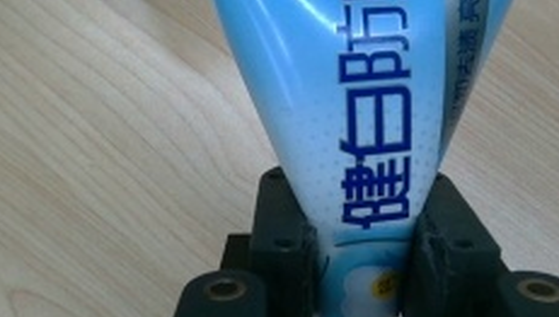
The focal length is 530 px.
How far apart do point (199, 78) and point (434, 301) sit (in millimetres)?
174

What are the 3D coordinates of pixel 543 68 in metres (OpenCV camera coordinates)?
(0.110, -0.037, 0.215)

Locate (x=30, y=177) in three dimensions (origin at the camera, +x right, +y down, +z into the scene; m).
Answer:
(-0.105, 0.008, 0.226)

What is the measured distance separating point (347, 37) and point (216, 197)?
0.158 m

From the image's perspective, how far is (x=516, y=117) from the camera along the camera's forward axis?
211 millimetres

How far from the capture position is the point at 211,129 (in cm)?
22.3

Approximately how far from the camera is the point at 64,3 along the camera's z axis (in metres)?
0.244

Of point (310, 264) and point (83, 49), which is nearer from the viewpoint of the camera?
point (310, 264)

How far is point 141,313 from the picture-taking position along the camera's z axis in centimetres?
20.7

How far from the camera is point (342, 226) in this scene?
0.080m

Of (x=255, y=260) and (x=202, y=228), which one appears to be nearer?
(x=255, y=260)

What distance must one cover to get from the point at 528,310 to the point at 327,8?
0.044 meters

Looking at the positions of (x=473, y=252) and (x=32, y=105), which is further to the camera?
(x=32, y=105)

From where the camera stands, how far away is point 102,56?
0.236 metres

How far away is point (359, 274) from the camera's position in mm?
84

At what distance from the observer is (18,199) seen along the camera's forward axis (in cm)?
22.4

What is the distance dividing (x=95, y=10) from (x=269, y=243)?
7.92 inches

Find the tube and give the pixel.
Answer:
[361, 64]
